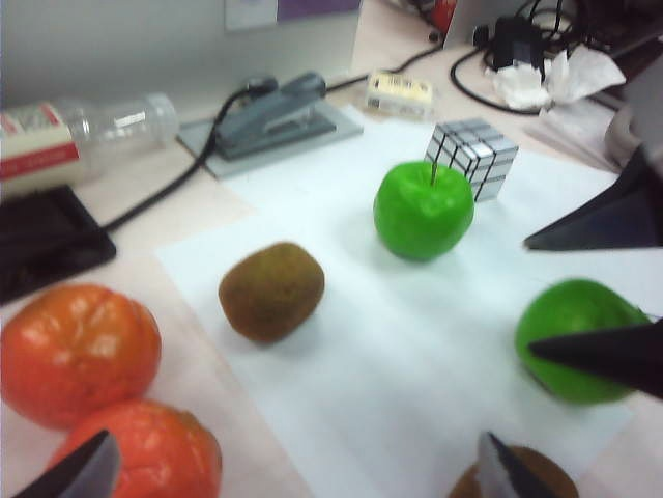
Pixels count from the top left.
* **required lateral move for the plastic bottle:** Left.
* **lateral gap from the jaws to the kiwi:** 1.4 inches left.
* **range to the stapler from gripper tips:** 15.6 inches.
* **sideways move to the apple:** 2.7 inches right.
* **side offset from the gripper to the orange ball:** 4.5 inches left.
* **L/R offset from the jaws to the white sheet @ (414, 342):** 2.4 inches right.
* **estimated depth of the apple:** 13.5 inches.
